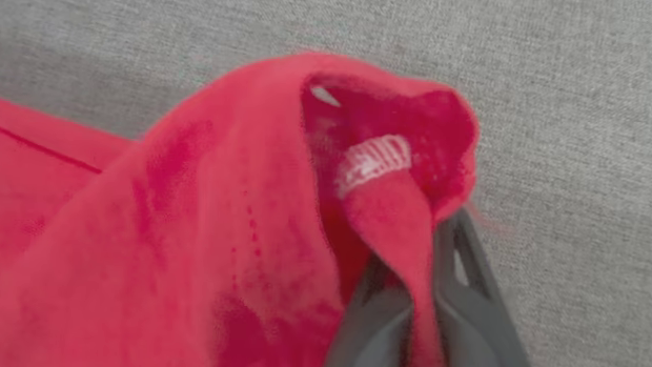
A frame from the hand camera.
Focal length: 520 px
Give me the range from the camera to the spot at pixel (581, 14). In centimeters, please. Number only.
17.0

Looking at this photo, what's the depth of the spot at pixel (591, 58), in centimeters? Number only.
16.5

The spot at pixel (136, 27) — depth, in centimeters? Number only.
19.2

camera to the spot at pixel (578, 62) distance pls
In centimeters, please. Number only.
16.6

